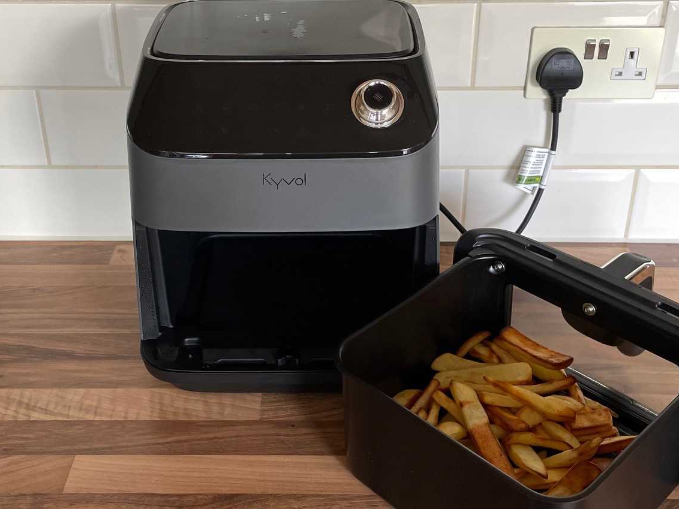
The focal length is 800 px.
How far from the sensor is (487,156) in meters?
0.97

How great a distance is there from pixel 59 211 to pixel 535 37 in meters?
0.62

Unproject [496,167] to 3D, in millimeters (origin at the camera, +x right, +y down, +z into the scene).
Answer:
(192, -106, 977)

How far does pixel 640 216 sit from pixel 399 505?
0.57 m

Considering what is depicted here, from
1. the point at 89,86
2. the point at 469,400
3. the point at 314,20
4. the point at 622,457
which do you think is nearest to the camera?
the point at 622,457

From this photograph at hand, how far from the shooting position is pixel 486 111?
95cm

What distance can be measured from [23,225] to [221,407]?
45 cm

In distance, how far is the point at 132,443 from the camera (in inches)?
27.2

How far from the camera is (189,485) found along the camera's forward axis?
25.5 inches

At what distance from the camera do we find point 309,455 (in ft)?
2.22

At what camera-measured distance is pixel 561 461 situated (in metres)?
0.58

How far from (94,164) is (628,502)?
0.71m

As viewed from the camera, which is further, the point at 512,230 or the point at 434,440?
the point at 512,230

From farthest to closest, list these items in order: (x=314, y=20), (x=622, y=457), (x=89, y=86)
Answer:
(x=89, y=86) > (x=314, y=20) > (x=622, y=457)

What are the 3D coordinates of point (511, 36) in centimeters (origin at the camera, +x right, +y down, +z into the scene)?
(20, -25, 91)

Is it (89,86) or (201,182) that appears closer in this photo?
(201,182)

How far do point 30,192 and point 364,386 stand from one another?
0.61m

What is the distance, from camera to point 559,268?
2.21ft

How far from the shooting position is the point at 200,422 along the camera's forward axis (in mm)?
713

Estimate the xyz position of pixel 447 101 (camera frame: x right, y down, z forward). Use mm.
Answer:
(128, -180, 942)

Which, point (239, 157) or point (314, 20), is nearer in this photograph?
point (239, 157)

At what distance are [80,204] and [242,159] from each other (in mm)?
456

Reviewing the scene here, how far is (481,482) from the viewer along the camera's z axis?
52 cm
